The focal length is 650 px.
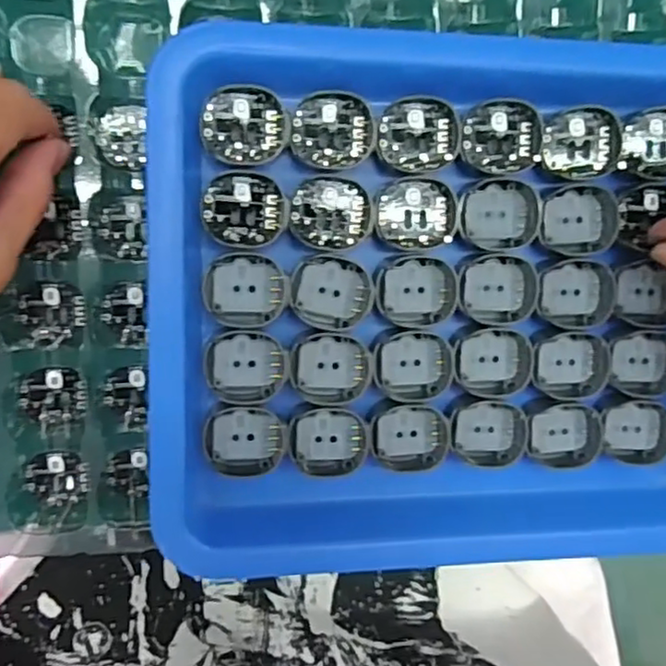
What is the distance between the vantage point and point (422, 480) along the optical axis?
9.67 inches

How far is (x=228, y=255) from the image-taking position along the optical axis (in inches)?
8.57

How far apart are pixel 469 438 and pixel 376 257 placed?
0.248 feet

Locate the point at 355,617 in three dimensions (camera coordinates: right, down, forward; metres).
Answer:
(0.010, 0.149, 0.350)

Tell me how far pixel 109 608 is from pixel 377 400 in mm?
171

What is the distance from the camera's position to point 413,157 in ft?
0.741

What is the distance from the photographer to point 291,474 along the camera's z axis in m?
0.234

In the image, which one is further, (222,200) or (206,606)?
(206,606)

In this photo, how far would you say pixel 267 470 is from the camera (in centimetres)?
23.1

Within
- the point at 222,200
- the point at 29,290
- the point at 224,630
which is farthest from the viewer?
the point at 224,630

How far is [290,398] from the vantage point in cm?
23.0

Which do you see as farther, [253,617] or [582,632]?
[582,632]

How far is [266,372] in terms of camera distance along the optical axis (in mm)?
226

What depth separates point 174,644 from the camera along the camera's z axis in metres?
0.305

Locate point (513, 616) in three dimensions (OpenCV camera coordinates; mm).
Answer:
(97, 156, 375)

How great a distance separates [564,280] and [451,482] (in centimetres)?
8.5

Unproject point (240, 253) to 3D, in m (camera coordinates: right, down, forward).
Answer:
(-0.032, -0.027, 0.219)

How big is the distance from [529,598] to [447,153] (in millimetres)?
272

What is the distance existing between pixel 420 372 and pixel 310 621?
16.5 cm

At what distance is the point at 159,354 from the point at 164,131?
2.71 inches

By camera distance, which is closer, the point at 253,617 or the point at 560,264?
the point at 560,264

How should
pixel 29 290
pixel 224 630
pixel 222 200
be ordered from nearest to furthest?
1. pixel 222 200
2. pixel 29 290
3. pixel 224 630

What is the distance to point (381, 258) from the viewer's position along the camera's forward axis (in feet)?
0.753
